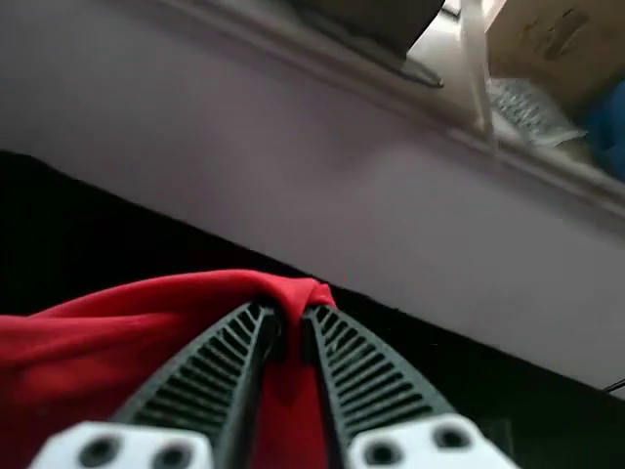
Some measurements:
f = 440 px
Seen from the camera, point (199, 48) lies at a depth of 0.41 m.
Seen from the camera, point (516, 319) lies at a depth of 0.55 m.
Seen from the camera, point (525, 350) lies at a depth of 0.59 m.
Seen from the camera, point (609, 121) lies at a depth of 0.44 m.
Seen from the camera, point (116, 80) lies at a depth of 0.45 m.
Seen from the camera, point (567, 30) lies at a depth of 0.45 m.
